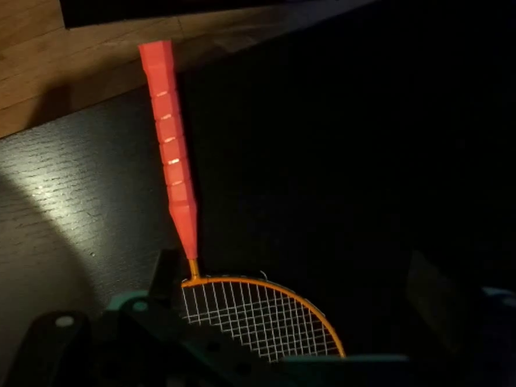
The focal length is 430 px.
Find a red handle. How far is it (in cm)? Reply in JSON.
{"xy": [156, 51], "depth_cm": 36.1}
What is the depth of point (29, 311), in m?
0.44
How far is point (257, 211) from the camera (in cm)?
42.8
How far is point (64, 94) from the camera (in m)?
1.18
